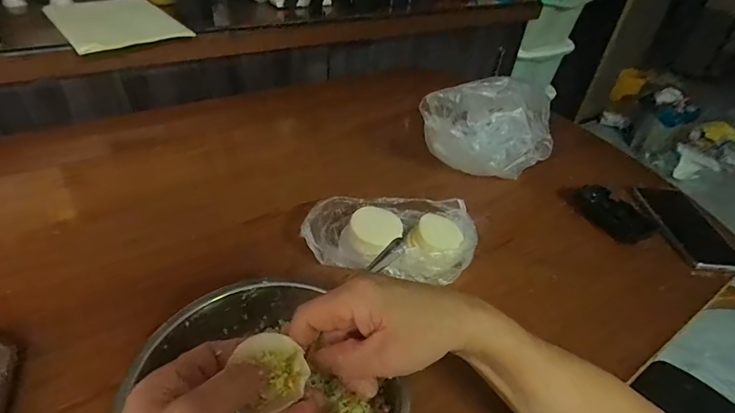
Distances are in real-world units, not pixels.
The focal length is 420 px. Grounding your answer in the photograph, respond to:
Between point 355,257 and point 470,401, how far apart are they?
18.0 centimetres

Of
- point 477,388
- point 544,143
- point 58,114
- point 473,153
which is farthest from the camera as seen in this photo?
point 58,114

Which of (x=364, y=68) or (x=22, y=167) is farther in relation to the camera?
(x=364, y=68)

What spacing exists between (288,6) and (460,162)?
1.912 feet

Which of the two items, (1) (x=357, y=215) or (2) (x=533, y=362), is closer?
(2) (x=533, y=362)

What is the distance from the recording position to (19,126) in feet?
2.41

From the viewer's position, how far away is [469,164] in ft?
1.96

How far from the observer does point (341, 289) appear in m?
0.27

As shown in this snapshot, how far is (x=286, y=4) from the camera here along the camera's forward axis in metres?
0.92

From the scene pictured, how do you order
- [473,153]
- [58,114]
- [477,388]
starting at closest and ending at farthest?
[477,388]
[473,153]
[58,114]

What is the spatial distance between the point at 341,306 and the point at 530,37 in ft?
5.61

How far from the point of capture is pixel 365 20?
40.73 inches

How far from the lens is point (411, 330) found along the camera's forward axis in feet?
0.88

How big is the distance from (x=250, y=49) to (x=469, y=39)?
87.8cm

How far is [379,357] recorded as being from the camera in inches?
10.17

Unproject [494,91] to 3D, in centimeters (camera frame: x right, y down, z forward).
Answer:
(19.1, -17.3, 62.7)

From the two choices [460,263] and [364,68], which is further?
[364,68]

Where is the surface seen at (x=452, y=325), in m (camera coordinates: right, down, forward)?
(0.057, 0.080, 0.280)

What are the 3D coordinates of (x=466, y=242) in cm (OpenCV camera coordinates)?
(11.5, 4.2, 48.4)

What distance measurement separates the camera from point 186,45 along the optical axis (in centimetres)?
80.9

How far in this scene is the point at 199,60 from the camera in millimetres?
844

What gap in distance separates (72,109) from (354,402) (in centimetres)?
77.8

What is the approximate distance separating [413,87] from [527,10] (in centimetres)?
49.1
